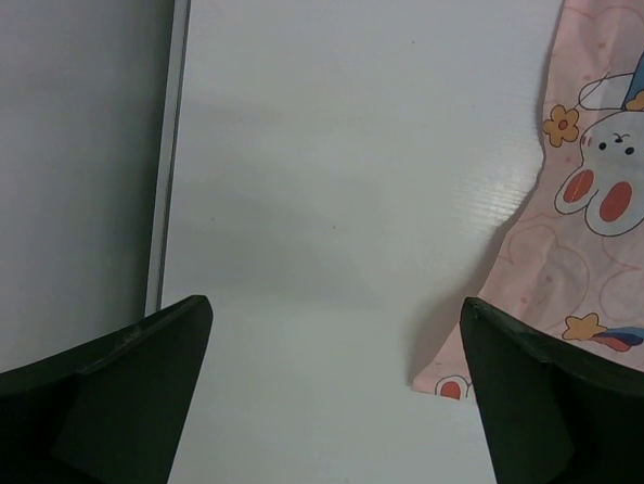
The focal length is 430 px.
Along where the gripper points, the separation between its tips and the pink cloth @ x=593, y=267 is 9.3cm.
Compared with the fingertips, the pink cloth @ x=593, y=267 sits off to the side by 17.1cm to the right.
